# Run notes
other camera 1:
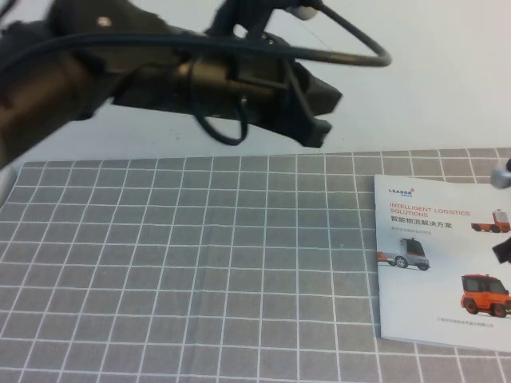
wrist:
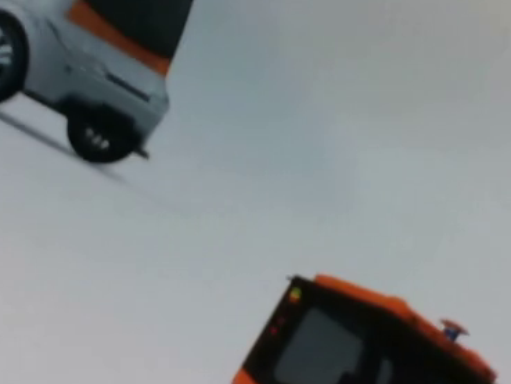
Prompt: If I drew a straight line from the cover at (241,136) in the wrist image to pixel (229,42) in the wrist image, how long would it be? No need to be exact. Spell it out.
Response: Two centimetres.

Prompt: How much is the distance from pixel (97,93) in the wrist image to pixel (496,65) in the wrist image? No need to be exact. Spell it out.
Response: Nine centimetres.

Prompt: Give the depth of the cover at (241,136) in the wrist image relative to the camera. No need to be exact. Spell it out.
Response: Nineteen centimetres.

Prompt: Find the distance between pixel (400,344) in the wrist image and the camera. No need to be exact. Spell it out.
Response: Eighteen centimetres.

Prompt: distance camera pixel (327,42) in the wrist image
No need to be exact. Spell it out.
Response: Nineteen centimetres.

